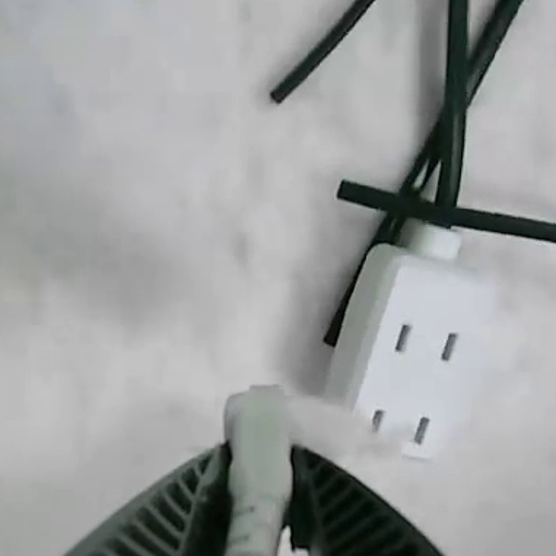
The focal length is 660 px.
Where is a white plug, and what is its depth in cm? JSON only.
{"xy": [412, 348], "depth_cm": 16.9}
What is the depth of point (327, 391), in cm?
18.6
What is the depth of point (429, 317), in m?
0.166
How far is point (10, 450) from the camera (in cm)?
19.8
